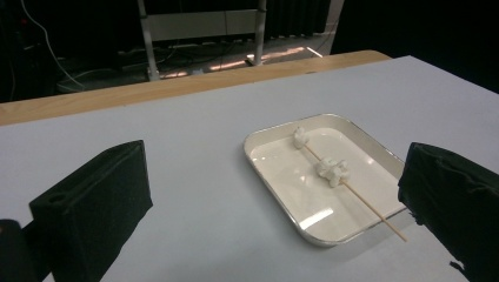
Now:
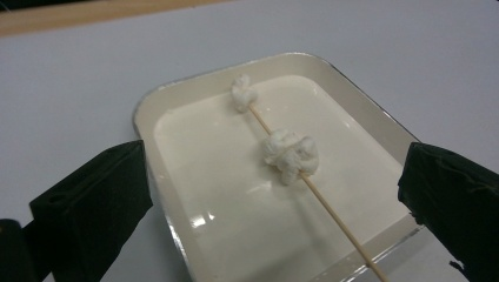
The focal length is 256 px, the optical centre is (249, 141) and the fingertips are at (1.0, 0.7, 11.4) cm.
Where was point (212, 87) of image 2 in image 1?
[280, 133]
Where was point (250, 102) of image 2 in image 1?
[305, 142]
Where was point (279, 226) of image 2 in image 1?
[331, 208]
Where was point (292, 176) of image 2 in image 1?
[336, 181]
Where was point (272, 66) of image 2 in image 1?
[315, 122]
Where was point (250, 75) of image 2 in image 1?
[304, 127]
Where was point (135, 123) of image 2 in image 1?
[245, 152]
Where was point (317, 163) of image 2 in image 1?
[349, 175]
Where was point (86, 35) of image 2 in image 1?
[191, 100]
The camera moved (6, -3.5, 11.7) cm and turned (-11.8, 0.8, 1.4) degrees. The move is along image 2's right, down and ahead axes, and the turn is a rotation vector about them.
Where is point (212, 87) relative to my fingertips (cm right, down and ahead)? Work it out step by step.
In image 1: (280, 133)
Lens distortion: small
Corrected for the turn = (280, 133) rotated by (11.8, -0.8, -1.4) degrees = (276, 78)
Parallax in x = 276 - 212 = 64 px
Pixels from centre = 276 - 249 = 27 px
Depth = (focal length * move right - pixels from centre * move ahead) / parallax = (256 * 6 - 27 * 11.7) / 64 = (1536 - 315.9) / 64 = 1220.1 / 64 = 19.1 cm
Right of the camera = (x - centre x) * depth / focal length = (212 - 249) * 19.1 / 256 = -2.8 cm
Down from the camera = (y - centre y) * depth / focal length = (87 - 141) * 19.1 / 256 = -4.0 cm
Offset = (right, down, depth) - fingertips = (-2.8, -4.0, 19.1) - (1.0, 0.7, 11.4) = (-3.8, -4.7, 7.7) cm
Would the fingertips close on that exact spot? no
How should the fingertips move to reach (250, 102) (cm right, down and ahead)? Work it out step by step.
In image 1: (305, 142)
Lens distortion: small
Corrected for the turn = (305, 142) rotated by (11.8, -0.8, -1.4) degrees = (302, 87)
Parallax in x = 302 - 250 = 52 px
Pixels from centre = 302 - 249 = 53 px
Depth = (focal length * move right - pixels from centre * move ahead) / parallax = (256 * 6 - 53 * 11.7) / 52 = (1536 - 620.1) / 52 = 915.9 / 52 = 17.6 cm
Right of the camera = (x - centre x) * depth / focal length = (250 - 249) * 17.6 / 256 = 0.1 cm
Down from the camera = (y - centre y) * depth / focal length = (102 - 141) * 17.6 / 256 = -2.7 cm
Offset = (right, down, depth) - fingertips = (0.1, -2.7, 17.6) - (1.0, 0.7, 11.4) = (-0.9, -3.4, 6.2) cm
Would the fingertips close on that exact spot? no
